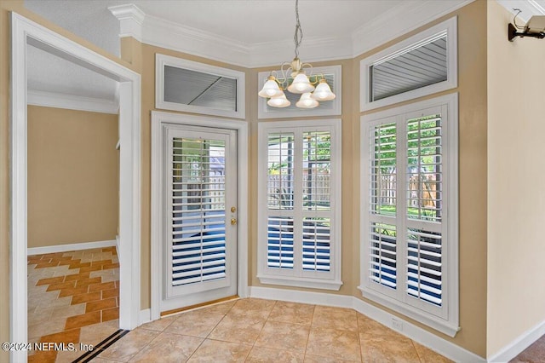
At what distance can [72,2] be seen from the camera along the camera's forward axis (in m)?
2.42

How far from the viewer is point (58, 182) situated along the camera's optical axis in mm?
5184

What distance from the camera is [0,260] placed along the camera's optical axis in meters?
1.61

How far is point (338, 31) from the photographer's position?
2928 millimetres

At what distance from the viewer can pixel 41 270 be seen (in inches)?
166

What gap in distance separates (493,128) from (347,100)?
139 cm

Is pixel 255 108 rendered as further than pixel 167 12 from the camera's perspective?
Yes

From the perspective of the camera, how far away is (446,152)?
2201 mm

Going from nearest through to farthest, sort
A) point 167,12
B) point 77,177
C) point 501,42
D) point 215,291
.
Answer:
point 501,42 < point 167,12 < point 215,291 < point 77,177

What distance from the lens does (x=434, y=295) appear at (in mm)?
2287

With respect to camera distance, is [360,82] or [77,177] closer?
[360,82]

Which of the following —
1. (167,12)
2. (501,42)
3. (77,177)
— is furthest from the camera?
(77,177)

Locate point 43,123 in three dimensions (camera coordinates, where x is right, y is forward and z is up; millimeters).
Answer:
(-4180, 5047, 1051)

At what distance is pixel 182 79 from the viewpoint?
2969 millimetres

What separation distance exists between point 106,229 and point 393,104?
222 inches

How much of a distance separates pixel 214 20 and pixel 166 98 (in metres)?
0.91

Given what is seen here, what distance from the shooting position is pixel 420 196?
7.81ft

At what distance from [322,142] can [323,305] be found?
1.83 metres

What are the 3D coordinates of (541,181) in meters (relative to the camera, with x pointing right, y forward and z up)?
(2.35, 2.41, 0.00)

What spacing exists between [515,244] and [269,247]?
7.39ft

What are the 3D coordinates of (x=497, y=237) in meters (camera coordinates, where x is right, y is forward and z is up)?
(1.68, 2.06, -0.42)

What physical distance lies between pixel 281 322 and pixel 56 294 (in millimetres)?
2806

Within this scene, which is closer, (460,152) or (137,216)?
(460,152)
